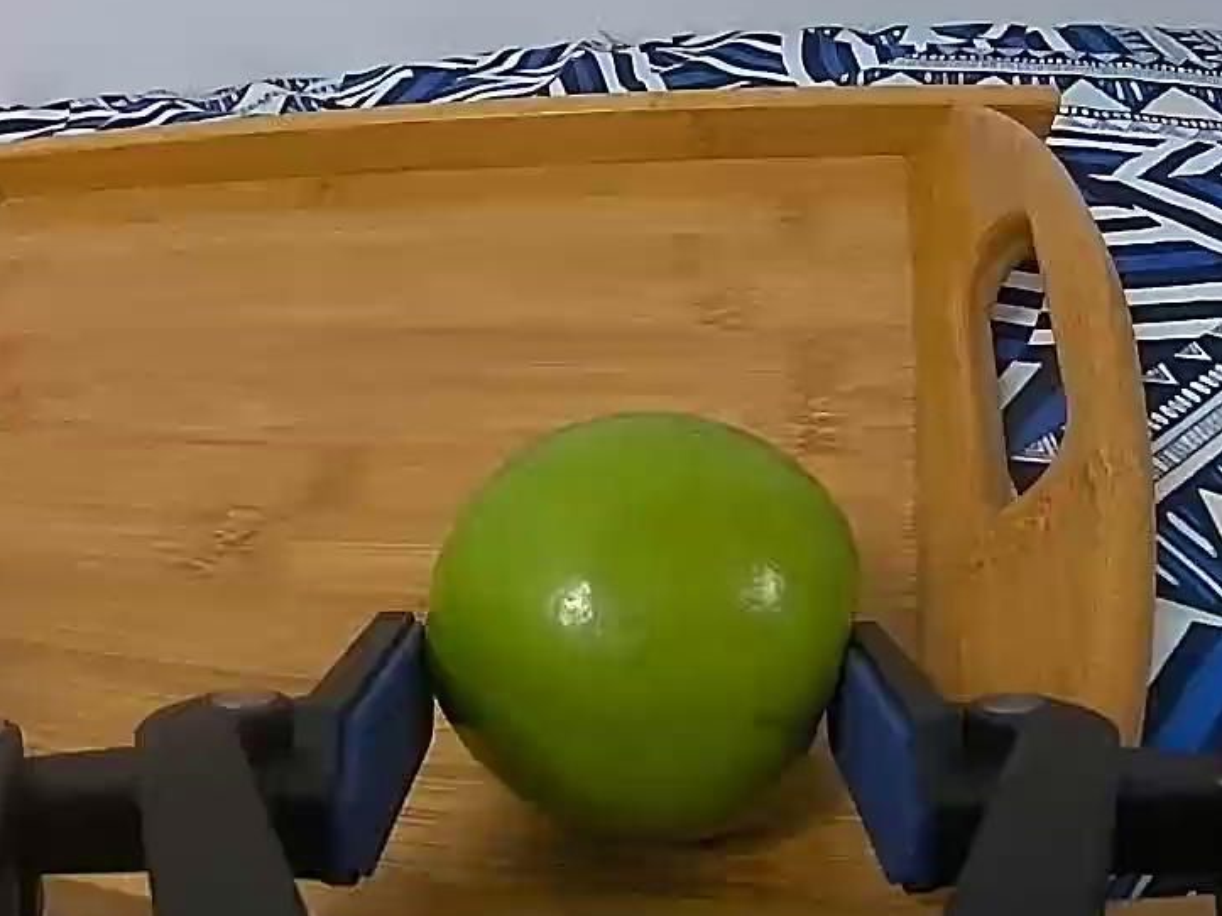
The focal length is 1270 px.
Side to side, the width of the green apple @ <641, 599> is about 4 centimeters.
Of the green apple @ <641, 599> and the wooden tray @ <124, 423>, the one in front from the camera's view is the green apple.
